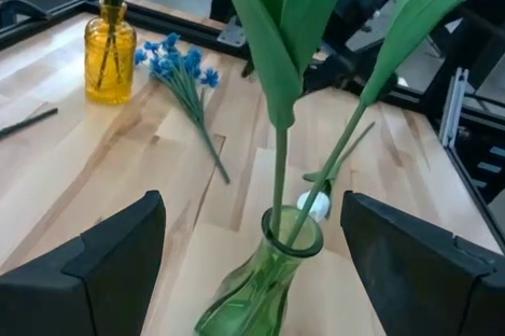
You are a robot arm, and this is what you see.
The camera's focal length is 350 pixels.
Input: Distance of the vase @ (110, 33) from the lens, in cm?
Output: Approximately 43.1 centimeters.
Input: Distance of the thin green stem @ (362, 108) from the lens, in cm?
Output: Approximately 18.0 centimeters.
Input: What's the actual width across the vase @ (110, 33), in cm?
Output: My estimate is 6.0 centimeters.
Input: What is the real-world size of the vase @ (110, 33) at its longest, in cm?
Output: Roughly 12.5 centimeters.
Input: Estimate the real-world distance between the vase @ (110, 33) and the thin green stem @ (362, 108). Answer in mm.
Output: About 350 millimeters, straight-line.
